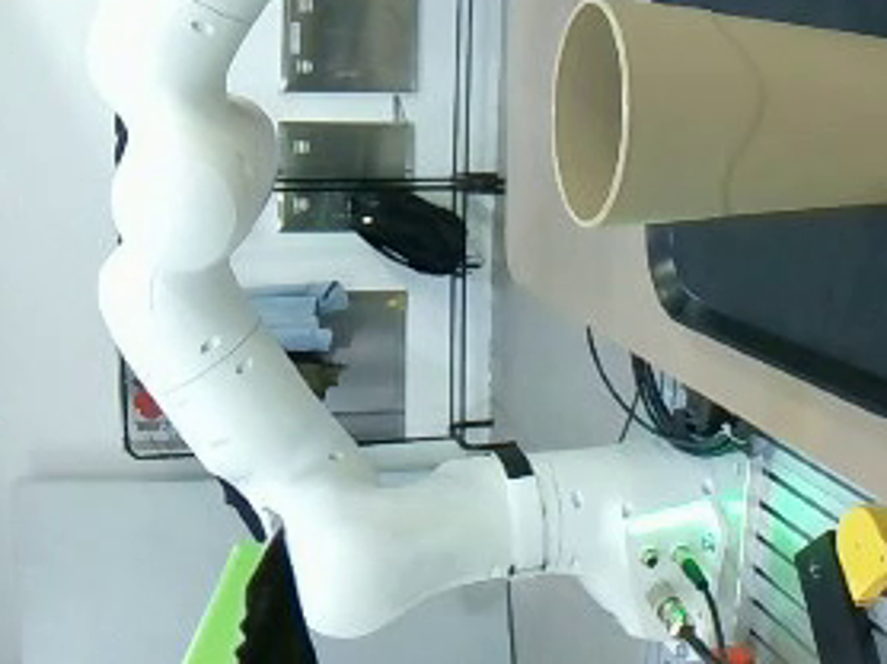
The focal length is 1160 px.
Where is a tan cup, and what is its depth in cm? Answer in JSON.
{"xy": [693, 113], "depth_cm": 39.8}
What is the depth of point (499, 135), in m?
4.255
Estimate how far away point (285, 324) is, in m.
3.858
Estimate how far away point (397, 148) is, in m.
4.157
